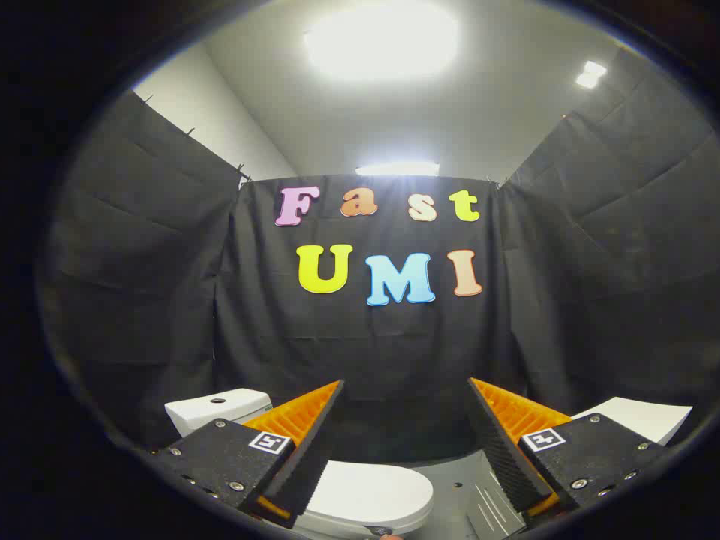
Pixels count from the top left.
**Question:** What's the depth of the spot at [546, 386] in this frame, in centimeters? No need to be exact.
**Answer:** 69 centimeters.

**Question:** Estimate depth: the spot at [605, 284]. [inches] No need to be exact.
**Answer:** 21 inches.

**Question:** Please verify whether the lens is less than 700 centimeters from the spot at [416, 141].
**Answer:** Yes.

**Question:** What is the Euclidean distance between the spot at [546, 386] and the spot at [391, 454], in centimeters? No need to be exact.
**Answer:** 85 centimeters.

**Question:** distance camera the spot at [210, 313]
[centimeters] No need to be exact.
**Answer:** 122 centimeters.

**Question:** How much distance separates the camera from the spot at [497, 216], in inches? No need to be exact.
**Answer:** 57 inches.

